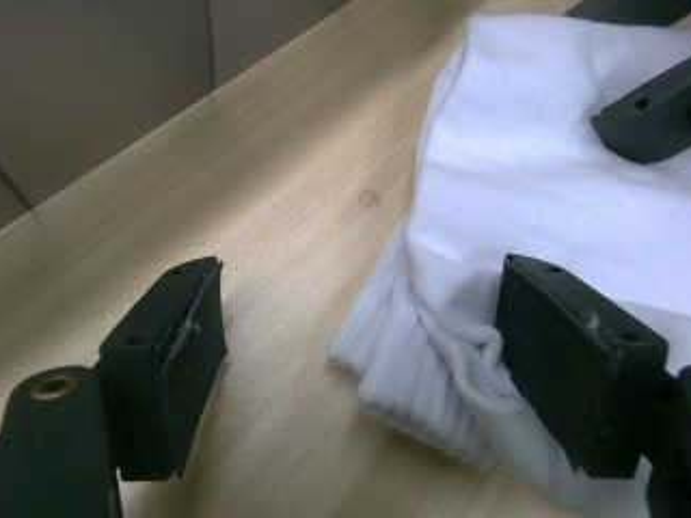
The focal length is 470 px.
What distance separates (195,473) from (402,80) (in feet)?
0.414

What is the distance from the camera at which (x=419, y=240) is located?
99 millimetres

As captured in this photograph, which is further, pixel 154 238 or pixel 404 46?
pixel 404 46

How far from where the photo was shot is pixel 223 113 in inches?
5.26

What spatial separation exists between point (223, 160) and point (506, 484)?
10.6 cm

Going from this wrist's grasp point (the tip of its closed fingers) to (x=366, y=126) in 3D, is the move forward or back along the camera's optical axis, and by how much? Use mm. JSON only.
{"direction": "forward", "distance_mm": 27}

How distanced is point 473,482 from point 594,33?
124mm

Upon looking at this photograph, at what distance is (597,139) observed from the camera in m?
0.116

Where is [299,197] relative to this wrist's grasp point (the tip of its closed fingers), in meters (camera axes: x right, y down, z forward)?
(-0.015, -0.024, 0.013)

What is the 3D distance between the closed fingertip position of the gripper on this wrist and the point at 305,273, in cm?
1.4

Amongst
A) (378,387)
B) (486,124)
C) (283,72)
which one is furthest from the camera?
(283,72)

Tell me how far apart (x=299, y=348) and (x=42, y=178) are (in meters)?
0.073

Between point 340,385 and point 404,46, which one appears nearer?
point 340,385

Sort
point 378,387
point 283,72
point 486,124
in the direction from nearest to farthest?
point 378,387 < point 486,124 < point 283,72

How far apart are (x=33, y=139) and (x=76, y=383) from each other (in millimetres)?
64

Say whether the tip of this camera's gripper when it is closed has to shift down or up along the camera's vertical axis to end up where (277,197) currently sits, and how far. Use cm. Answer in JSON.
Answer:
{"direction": "up", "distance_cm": 2.4}

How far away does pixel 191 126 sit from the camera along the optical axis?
130 mm

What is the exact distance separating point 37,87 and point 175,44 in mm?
34

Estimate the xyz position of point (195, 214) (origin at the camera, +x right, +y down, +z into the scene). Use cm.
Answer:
(-3.9, -1.1, 11.9)

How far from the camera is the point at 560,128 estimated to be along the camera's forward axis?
0.115m

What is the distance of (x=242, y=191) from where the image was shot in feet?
0.409

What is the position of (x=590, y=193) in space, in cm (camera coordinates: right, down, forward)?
(5.3, -1.4, 10.6)

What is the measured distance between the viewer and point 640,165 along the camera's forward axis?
11.8cm

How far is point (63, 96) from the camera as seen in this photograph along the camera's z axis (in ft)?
0.307

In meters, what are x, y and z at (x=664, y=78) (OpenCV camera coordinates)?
(0.069, -0.039, 0.106)

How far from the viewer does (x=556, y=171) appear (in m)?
0.109
